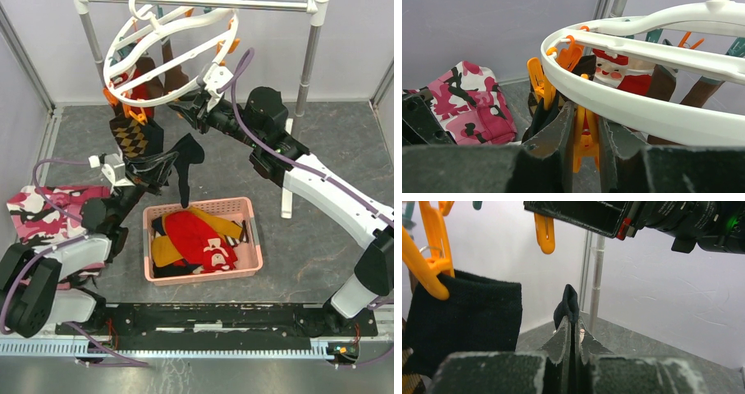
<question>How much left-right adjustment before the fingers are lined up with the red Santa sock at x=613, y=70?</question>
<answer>0.028 m to the right</answer>
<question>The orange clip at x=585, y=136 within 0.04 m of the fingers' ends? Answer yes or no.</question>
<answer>yes</answer>
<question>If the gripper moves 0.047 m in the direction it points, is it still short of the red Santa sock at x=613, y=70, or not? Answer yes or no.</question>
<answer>yes</answer>
